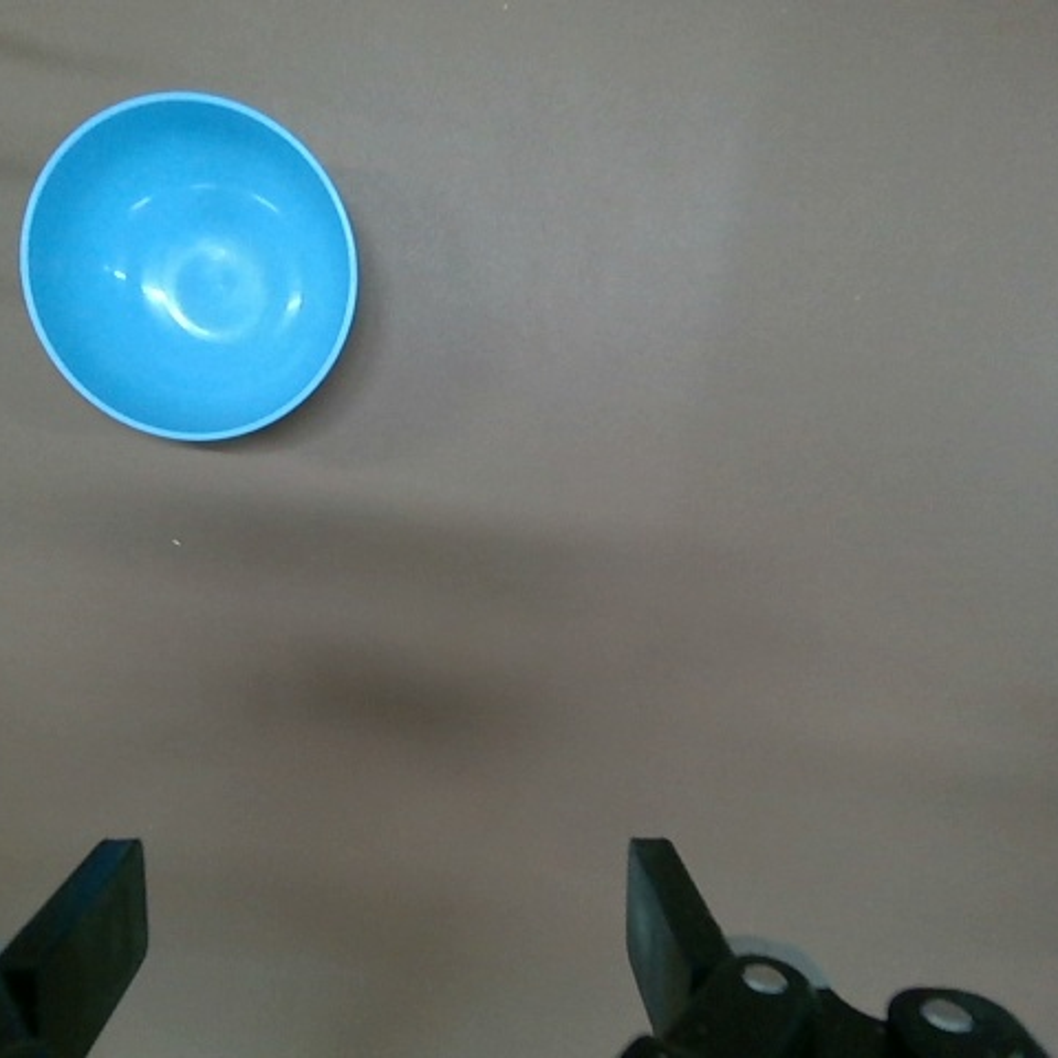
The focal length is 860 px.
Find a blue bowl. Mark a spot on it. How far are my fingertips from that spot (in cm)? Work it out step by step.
Where the fingertips would meet: pixel (387, 861), depth ≈ 16.4 cm
Blue bowl: pixel (186, 258), depth ≈ 37.4 cm
Forward = object depth - fingertip depth = 37.4 - 16.4 = 21.0 cm
Right of the fingertips ≈ -10.2 cm
Down from the fingertips ≈ -18.6 cm
Straight-line distance = √(forward² + right² + down²) = √(21.0² + (-10.2)² + (-18.6)²) = 29.8 cm
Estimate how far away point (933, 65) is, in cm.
37.9
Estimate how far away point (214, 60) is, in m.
0.373
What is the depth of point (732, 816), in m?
0.449
